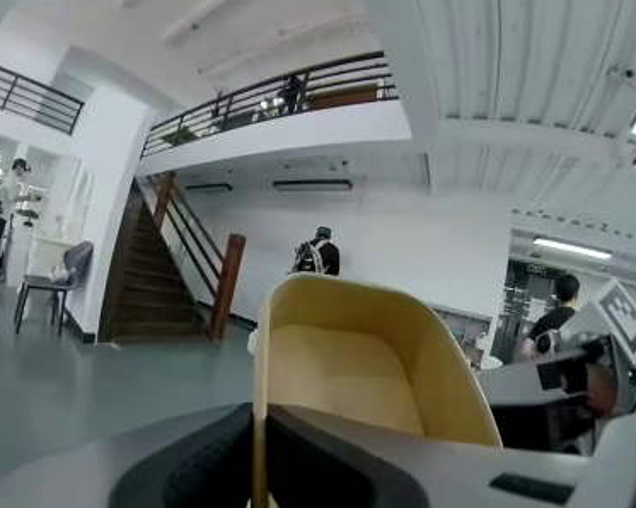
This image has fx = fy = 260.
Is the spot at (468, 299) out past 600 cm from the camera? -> nope
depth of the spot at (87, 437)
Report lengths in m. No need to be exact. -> around 0.71 m
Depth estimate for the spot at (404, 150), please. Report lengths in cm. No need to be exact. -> around 250 cm
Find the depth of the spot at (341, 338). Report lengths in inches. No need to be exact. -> around 7 in
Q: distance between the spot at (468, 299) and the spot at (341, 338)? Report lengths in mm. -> around 3225 mm
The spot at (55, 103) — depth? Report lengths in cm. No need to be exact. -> around 278 cm
